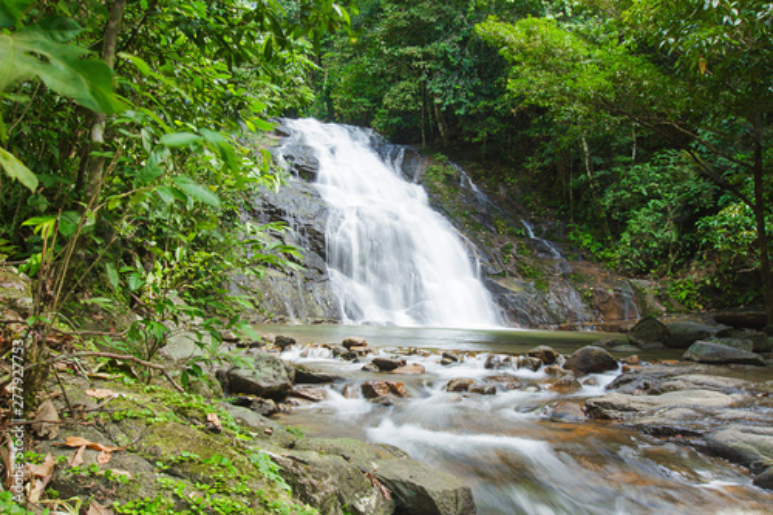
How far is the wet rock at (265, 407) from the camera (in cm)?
471.1
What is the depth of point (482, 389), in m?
6.340
